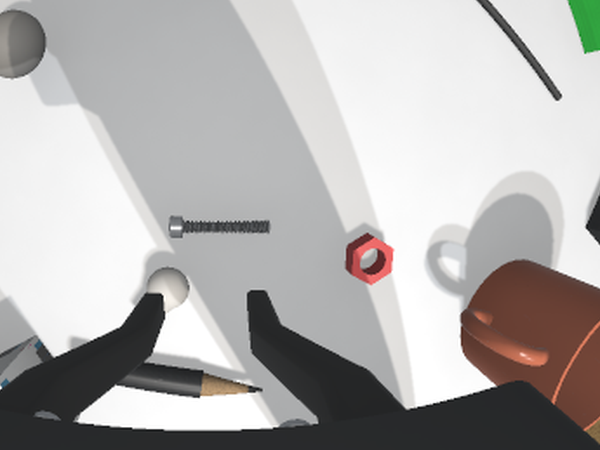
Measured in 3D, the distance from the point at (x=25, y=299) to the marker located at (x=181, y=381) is 113 mm.
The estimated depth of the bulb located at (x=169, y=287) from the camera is 212 mm.
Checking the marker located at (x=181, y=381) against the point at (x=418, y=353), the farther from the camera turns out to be the point at (x=418, y=353).
